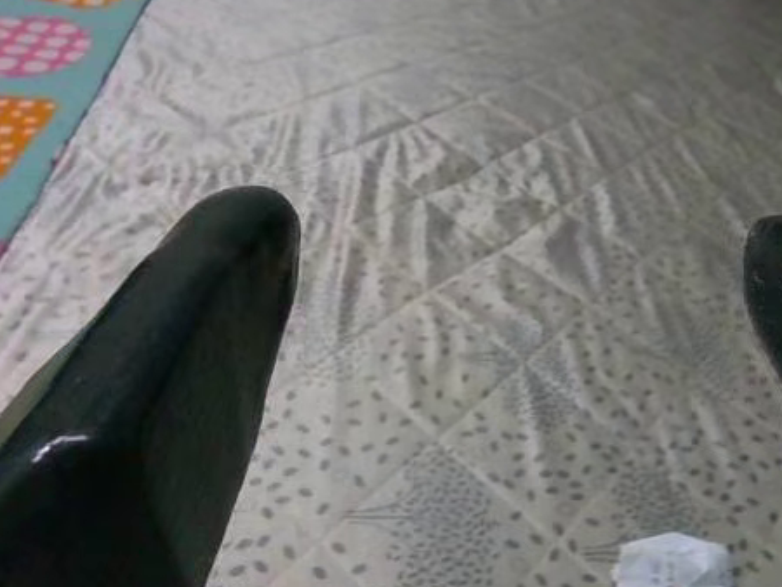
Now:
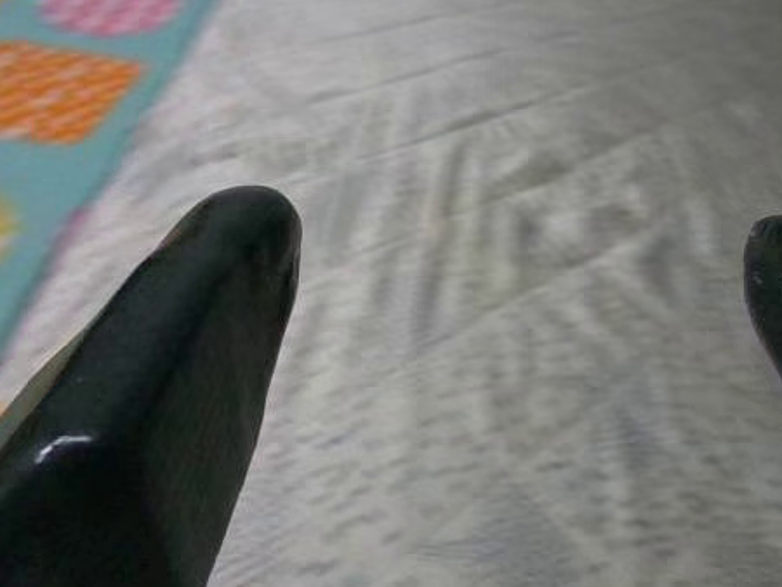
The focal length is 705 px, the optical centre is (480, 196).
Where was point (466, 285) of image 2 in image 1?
[387, 279]
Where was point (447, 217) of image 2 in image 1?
[367, 219]
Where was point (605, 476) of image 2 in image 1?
[521, 436]
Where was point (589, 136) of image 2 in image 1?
[500, 135]
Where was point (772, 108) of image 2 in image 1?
[670, 98]
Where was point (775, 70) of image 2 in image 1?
[673, 63]
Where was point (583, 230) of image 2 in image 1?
[497, 220]
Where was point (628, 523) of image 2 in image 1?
[544, 473]
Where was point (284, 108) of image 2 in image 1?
[203, 131]
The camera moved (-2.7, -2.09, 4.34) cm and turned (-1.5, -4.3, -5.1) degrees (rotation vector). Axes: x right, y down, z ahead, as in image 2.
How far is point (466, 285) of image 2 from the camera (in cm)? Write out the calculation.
Match in image 1: (387, 279)
Lens distortion: small
Without the rotation = (387, 279) rotated by (1.5, 4.3, 5.1) degrees = (434, 254)
Shift in x = 434 - 466 = -32 px
Pixels from centre = 434 - 480 = -46 px
Depth = (focal length * move right - pixels from centre * move ahead) / shift = (705 * (-2.7) - (-46) * 4.34) / (-32) = (-1903.5 - (-199.64)) / (-32) = -1703.86 / (-32) = 53.2 cm
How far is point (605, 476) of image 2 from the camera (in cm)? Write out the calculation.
Match in image 1: (521, 436)
Lens distortion: small
Without the rotation = (521, 436) rotated by (1.5, 4.3, 5.1) degrees = (553, 422)
Shift in y = 422 - 476 = -54 px
Pixels from centre = 422 - 196 = 226 px
Depth = (focal length * move down - pixels from centre * move ahead) / shift = (705 * (-2.09) - 226 * 4.34) / (-54) = (-1473.45 - 980.84) / (-54) = -2454.29 / (-54) = 45.4 cm
